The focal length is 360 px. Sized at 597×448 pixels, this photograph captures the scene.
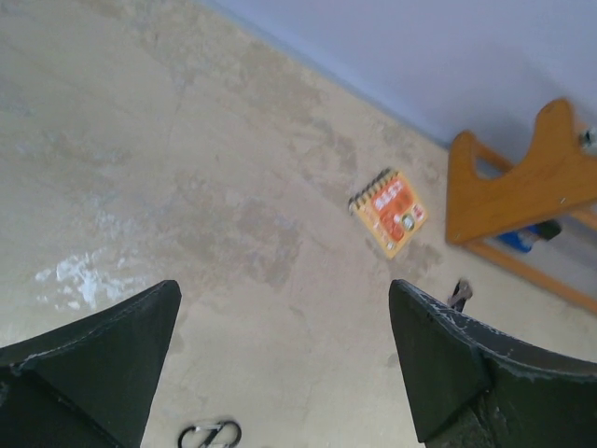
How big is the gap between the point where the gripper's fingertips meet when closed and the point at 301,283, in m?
0.234

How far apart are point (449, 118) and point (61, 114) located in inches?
19.57

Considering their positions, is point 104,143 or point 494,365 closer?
point 494,365

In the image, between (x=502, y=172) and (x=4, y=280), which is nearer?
(x=4, y=280)

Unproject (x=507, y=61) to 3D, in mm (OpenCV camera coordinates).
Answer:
(257, -209, 451)

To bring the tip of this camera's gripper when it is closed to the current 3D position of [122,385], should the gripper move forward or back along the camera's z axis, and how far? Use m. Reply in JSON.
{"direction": "back", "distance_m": 0.049}

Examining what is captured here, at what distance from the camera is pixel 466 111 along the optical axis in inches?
20.90

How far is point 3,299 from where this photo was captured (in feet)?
0.864

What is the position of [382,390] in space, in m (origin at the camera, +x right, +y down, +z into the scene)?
(0.085, 0.175, 0.386)

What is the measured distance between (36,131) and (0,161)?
0.038 metres

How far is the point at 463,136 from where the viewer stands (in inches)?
21.87

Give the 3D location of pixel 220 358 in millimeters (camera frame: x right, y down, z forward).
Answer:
(-73, 117, 321)

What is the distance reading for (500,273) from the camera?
0.535m

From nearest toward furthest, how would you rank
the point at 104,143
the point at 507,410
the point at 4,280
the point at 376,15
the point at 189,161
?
the point at 507,410, the point at 4,280, the point at 104,143, the point at 189,161, the point at 376,15

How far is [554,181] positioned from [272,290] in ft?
1.059

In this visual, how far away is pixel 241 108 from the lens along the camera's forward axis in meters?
0.412

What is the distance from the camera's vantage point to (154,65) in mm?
377

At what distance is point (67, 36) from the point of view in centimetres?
34.5

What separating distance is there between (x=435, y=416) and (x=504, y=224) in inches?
15.32

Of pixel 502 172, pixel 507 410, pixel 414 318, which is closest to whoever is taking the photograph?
pixel 507 410

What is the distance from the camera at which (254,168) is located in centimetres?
39.6

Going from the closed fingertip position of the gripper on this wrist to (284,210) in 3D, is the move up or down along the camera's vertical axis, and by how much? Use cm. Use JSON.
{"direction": "up", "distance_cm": 4.3}

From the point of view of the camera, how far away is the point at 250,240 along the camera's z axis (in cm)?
36.8

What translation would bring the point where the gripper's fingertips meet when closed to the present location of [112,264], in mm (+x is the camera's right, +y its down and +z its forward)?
(-153, 7, 155)

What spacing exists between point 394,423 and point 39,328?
34.0 cm

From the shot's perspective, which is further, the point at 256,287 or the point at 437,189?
the point at 437,189

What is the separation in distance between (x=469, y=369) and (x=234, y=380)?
0.282 meters
